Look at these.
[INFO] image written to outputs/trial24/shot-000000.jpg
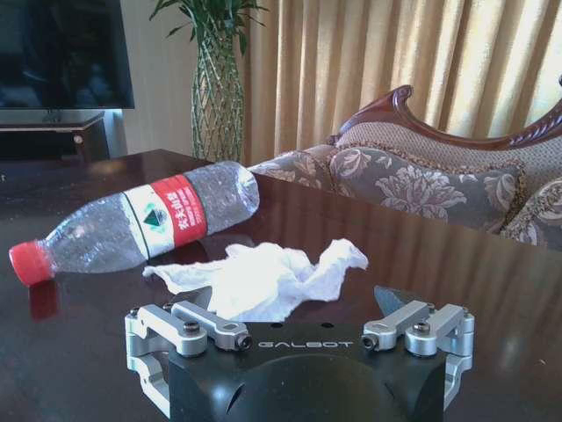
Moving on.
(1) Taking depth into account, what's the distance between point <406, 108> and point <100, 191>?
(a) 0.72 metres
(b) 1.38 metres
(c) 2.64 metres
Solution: b
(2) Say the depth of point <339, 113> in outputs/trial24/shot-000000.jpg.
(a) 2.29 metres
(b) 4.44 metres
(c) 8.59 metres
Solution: a
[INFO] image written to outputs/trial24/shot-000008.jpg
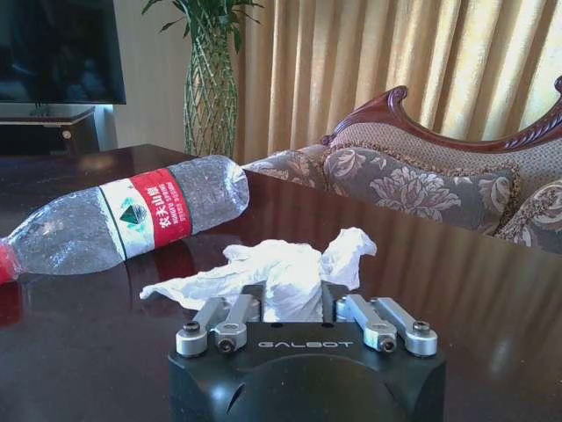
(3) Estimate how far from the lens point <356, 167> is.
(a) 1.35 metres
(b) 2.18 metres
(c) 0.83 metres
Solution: a
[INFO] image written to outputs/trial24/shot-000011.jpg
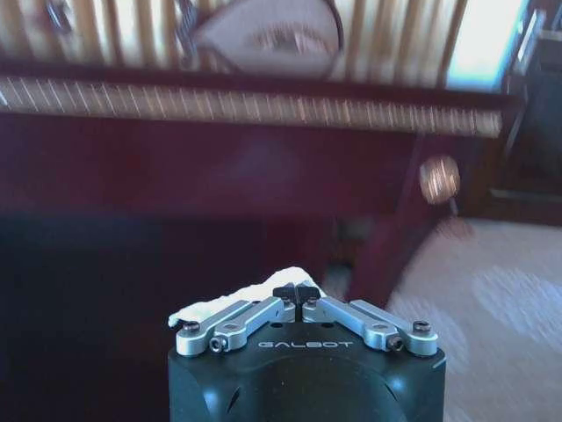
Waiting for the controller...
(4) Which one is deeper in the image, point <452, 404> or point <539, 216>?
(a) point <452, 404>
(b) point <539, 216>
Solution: b
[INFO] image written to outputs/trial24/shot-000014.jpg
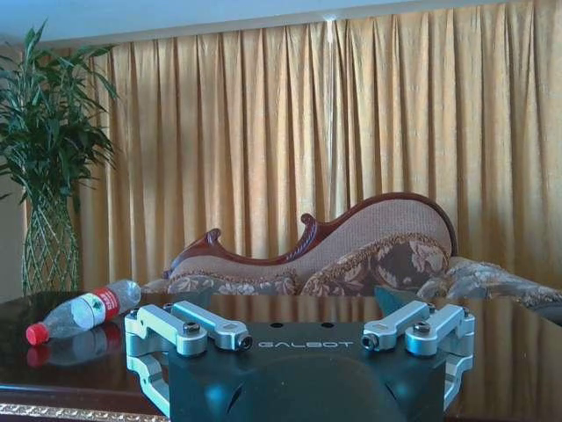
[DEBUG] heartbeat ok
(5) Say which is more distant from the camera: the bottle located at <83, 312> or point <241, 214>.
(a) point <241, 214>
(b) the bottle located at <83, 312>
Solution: a
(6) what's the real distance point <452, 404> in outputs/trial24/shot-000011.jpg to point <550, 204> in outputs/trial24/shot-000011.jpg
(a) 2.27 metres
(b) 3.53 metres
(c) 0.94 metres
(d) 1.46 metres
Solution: d
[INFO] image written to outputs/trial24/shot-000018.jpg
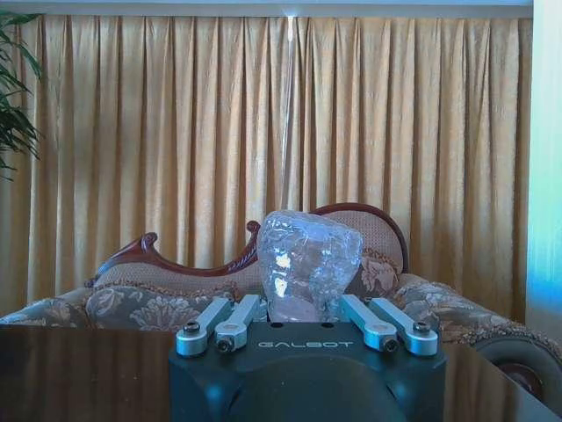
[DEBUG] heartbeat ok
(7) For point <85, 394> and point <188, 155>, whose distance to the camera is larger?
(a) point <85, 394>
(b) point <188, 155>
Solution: b
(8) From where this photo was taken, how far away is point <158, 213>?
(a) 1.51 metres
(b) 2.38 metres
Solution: b
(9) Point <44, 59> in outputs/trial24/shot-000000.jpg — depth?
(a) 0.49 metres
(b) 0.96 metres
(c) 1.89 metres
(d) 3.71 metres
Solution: c
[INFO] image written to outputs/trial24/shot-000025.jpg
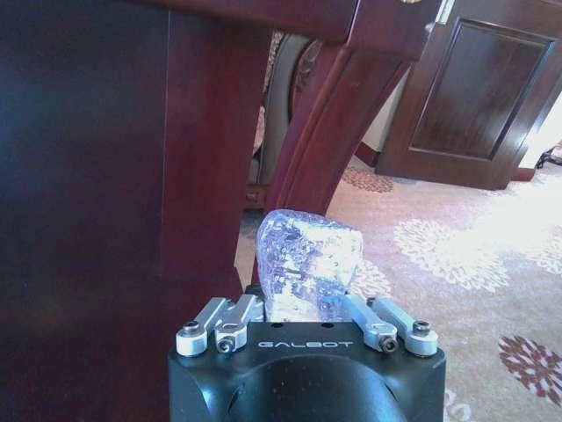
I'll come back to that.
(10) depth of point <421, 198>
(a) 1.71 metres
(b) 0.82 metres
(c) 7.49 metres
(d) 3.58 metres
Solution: a
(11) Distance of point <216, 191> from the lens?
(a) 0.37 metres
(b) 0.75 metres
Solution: b
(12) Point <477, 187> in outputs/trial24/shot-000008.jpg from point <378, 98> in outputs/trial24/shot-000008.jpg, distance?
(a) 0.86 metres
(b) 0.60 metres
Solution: b
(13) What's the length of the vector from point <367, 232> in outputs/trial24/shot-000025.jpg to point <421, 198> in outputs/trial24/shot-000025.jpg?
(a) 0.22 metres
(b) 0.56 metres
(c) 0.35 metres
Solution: b
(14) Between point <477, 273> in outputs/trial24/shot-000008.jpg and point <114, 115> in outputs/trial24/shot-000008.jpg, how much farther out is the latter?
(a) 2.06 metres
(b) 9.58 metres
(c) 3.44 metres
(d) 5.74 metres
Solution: a
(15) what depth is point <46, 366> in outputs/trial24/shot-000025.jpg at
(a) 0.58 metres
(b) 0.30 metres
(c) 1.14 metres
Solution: a
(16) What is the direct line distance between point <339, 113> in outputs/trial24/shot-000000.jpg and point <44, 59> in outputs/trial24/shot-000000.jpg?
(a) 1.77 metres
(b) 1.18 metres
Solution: a
